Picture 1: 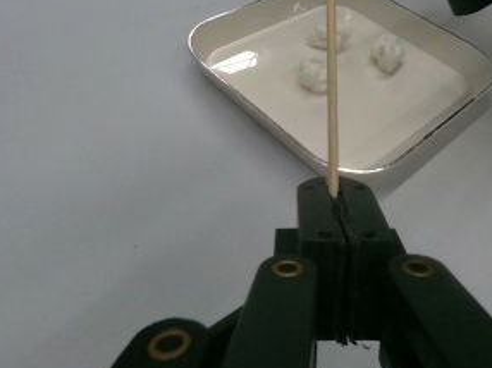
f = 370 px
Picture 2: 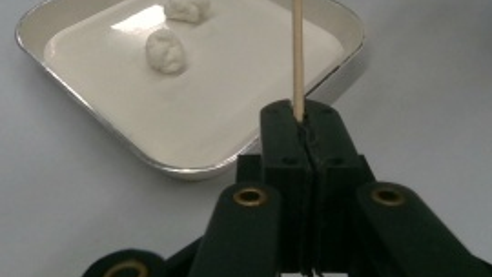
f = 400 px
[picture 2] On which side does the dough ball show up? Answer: Left
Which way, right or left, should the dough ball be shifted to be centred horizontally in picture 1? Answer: Left
